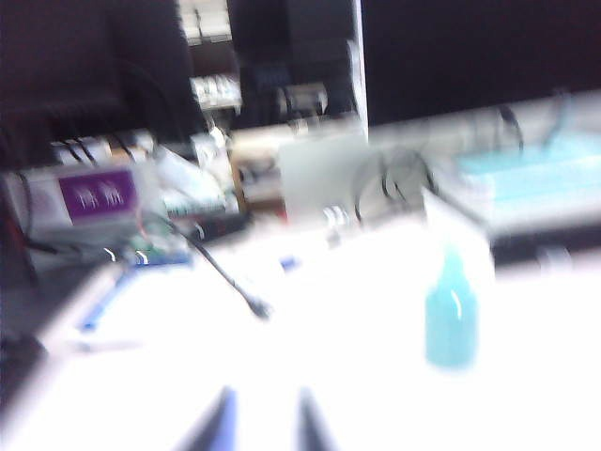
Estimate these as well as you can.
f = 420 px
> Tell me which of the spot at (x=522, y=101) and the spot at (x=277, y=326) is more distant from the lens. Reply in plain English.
The spot at (x=522, y=101) is deeper.
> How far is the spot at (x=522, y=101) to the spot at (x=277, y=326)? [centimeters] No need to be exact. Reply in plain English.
They're about 43 cm apart.
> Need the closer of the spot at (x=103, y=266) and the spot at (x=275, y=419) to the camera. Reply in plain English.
The spot at (x=275, y=419) is the nearer one.
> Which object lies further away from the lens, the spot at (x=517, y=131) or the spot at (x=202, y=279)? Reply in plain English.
The spot at (x=517, y=131), by depth.
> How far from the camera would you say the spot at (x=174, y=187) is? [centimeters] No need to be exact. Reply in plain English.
Looks like 77 cm.
